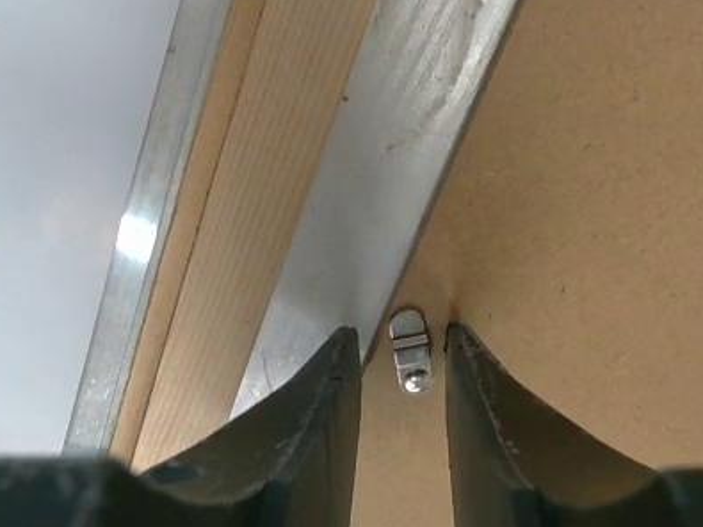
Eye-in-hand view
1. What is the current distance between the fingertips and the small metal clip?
4 mm
